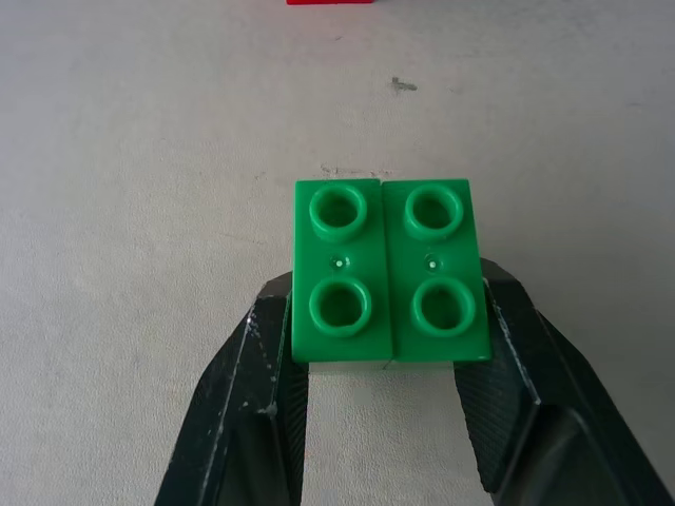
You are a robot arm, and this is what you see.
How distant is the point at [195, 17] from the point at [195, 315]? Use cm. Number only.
11.1
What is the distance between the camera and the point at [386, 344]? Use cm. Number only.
6.8
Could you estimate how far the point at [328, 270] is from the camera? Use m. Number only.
0.074
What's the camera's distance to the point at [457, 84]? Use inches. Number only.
5.4
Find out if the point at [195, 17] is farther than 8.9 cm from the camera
yes
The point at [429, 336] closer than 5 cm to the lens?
no
